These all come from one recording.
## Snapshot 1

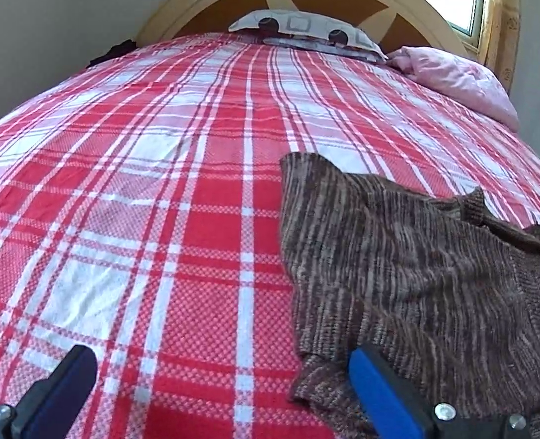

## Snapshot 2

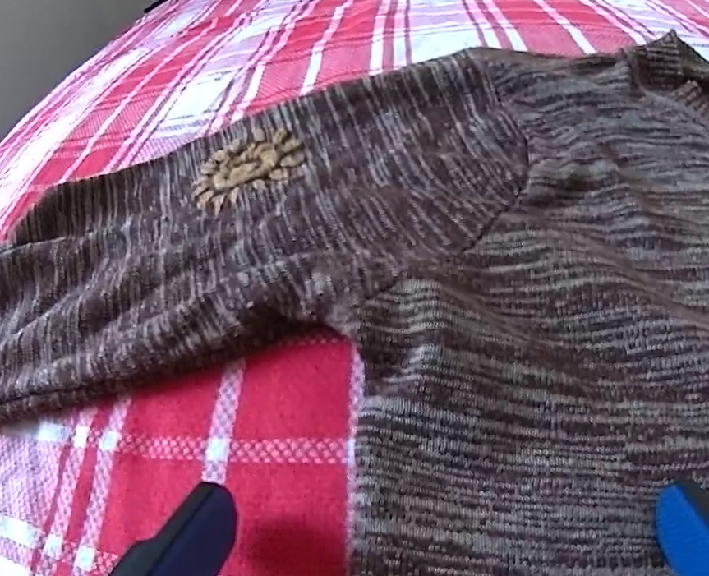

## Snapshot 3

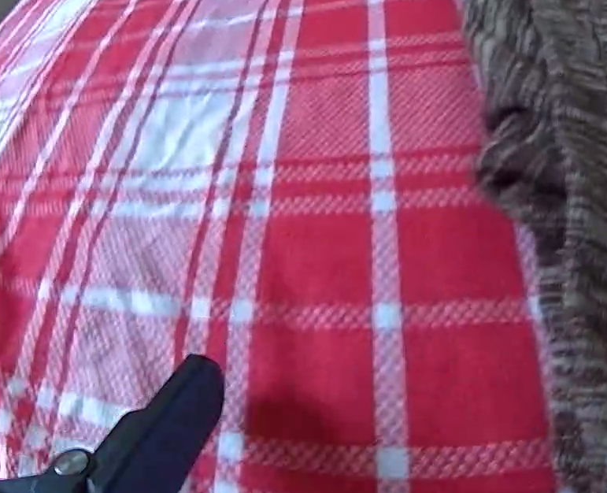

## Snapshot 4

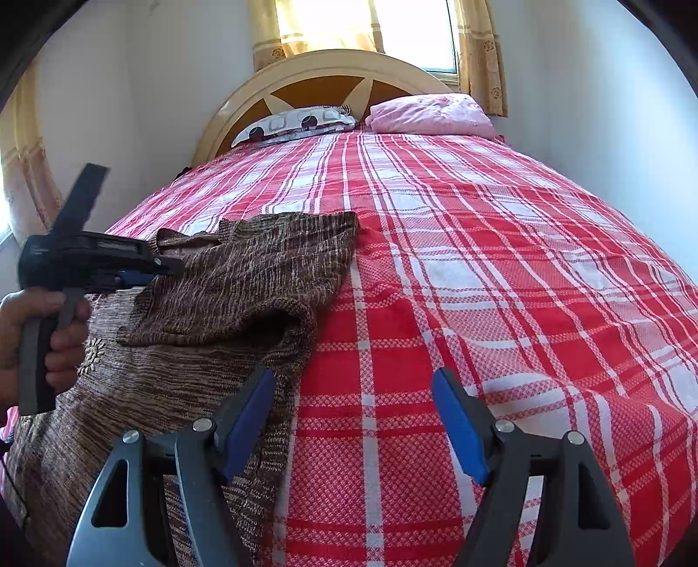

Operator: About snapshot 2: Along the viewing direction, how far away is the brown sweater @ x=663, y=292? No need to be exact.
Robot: Its depth is about 13 cm.
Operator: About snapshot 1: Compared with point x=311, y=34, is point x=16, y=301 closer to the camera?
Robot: yes
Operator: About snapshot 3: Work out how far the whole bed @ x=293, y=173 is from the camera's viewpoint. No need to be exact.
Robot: It's 17 cm away.
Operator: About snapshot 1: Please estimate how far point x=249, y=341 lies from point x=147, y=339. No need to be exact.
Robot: roughly 5 cm
